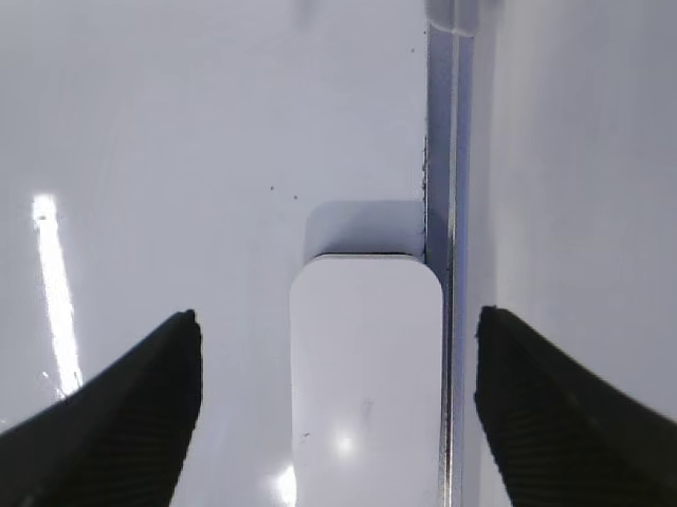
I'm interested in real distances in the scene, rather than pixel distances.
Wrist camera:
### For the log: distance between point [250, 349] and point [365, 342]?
63 millimeters

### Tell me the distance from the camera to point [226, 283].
244 millimeters

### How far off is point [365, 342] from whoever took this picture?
220 millimeters

